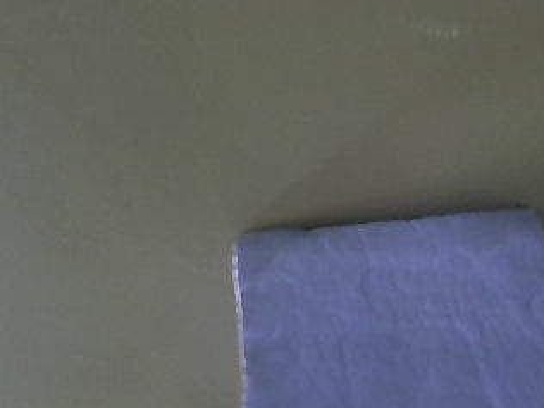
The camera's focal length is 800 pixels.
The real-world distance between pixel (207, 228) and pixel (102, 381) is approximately 5.2 centimeters.
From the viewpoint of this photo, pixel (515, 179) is 15.6 centimeters away.
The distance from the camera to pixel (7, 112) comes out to 14.3 centimeters.
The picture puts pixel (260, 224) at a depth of 16.0 centimeters.
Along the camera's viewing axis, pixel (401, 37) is 13.6 centimeters out.
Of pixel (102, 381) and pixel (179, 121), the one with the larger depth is pixel (102, 381).
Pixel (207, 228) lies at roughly 16.0 centimeters from the camera.
